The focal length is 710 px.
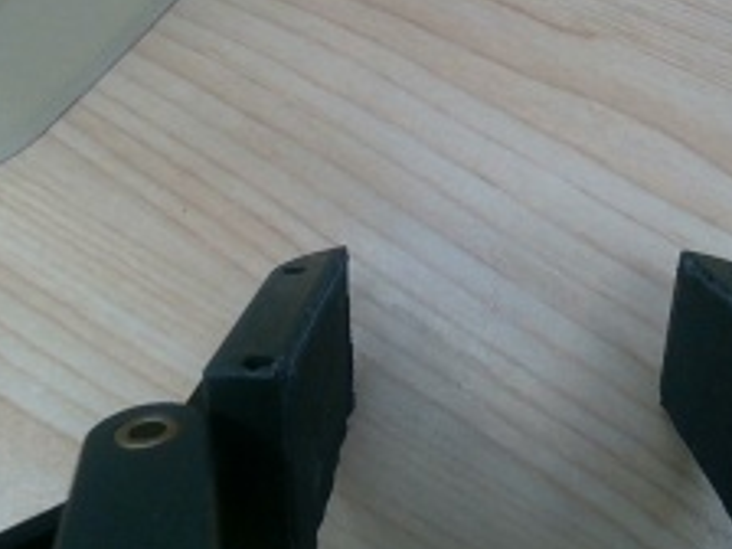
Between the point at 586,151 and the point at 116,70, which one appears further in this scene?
the point at 116,70

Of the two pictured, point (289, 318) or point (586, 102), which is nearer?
point (289, 318)

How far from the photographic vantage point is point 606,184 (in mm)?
123

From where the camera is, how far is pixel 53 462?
10.9cm

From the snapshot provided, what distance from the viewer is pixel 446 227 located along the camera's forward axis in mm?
122

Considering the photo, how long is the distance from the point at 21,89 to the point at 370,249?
0.069 meters

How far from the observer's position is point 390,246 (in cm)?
12.1

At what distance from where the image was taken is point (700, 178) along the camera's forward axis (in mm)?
122

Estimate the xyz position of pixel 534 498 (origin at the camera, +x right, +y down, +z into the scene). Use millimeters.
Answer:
(24, 32, 99)

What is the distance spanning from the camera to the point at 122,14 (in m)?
0.144

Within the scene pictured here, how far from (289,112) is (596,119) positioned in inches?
2.30

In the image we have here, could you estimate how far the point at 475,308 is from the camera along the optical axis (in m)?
0.114

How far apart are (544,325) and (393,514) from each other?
0.122ft

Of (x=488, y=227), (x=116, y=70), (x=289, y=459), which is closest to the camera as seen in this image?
(x=289, y=459)

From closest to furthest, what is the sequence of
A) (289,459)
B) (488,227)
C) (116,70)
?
1. (289,459)
2. (488,227)
3. (116,70)

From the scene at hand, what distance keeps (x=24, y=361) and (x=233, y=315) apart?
0.109 ft

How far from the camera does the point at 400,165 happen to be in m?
0.129

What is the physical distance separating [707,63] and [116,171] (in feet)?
0.379

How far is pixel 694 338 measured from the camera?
81mm

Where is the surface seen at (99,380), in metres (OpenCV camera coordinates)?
(-0.041, 0.017, 0.115)

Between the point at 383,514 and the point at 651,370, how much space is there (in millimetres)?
46

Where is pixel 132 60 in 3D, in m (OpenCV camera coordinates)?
(-0.046, -0.043, 0.148)

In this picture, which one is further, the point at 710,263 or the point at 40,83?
the point at 40,83
